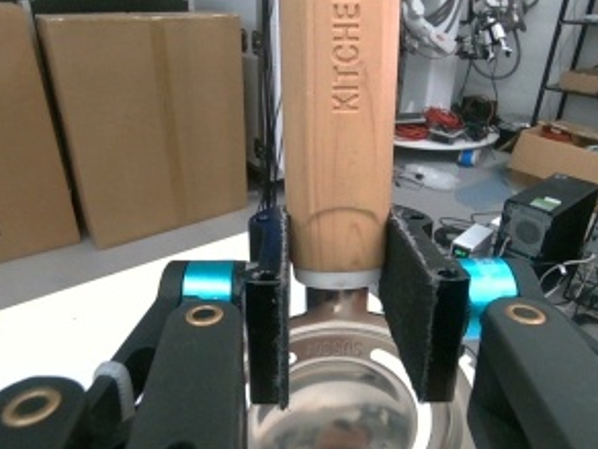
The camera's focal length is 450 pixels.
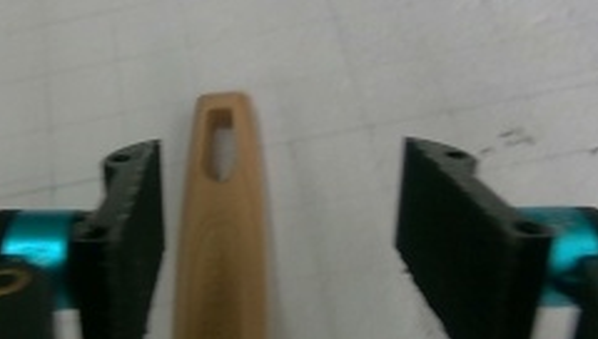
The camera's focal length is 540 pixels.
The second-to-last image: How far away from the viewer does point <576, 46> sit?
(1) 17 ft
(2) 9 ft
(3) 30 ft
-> (2) 9 ft
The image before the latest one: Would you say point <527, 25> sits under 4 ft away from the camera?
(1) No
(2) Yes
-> (1) No
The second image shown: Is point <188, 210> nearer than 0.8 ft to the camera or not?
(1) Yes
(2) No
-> (1) Yes
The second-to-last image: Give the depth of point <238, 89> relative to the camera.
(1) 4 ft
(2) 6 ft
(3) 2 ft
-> (2) 6 ft
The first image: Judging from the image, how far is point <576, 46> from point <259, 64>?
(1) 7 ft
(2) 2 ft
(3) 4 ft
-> (1) 7 ft
